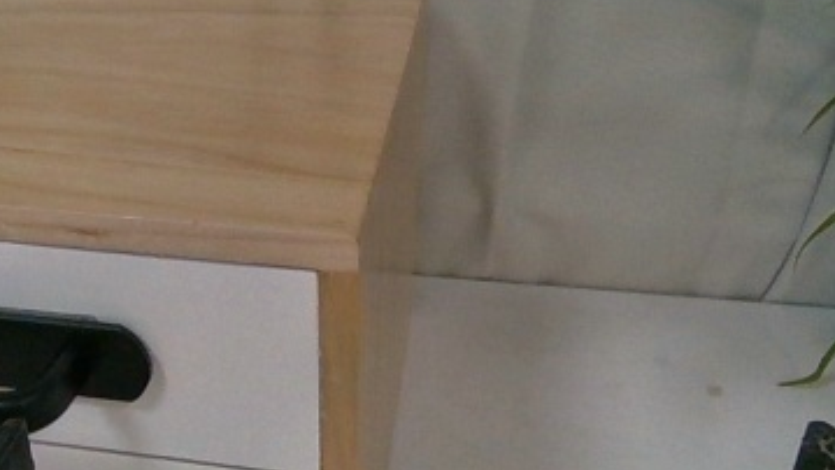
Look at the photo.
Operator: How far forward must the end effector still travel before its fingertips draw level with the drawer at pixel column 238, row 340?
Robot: 0.148 metres
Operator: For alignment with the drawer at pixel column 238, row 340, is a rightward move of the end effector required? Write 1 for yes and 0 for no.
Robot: 0
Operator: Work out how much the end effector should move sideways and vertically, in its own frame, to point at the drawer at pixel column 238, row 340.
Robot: 0.033 metres left, then 0.096 metres down
